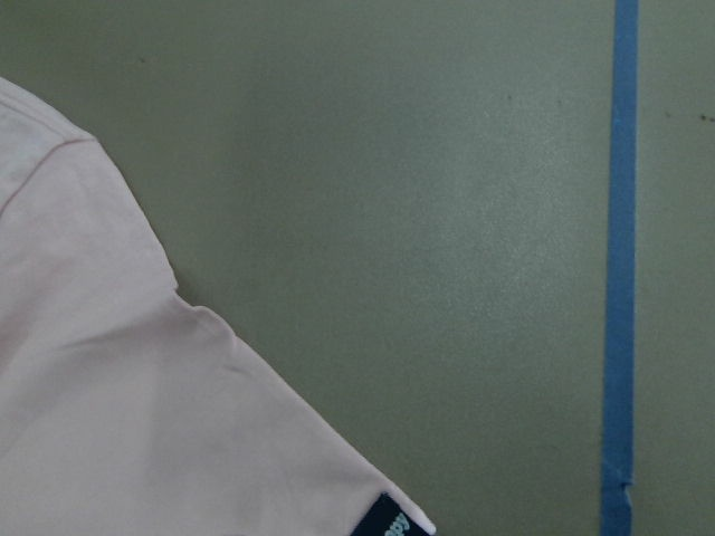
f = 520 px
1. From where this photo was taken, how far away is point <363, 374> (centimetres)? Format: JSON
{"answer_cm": 18.6}
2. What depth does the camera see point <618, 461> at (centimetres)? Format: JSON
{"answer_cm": 17.2}
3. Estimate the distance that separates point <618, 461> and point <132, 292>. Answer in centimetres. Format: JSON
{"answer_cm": 18.5}
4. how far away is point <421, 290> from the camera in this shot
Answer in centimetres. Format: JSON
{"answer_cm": 19.6}
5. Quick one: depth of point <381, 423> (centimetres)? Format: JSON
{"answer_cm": 18.0}
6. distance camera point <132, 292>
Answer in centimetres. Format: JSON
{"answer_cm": 20.1}
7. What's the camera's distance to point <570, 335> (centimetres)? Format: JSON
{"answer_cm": 18.7}
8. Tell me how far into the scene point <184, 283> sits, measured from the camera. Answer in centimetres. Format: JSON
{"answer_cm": 20.2}
